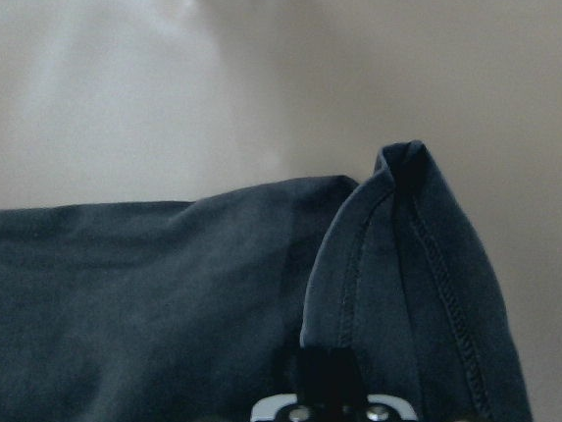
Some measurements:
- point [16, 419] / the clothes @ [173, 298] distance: 7 centimetres
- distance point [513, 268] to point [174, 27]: 23 centimetres
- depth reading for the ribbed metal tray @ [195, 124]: no ribbed metal tray visible
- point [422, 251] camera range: 17 centimetres
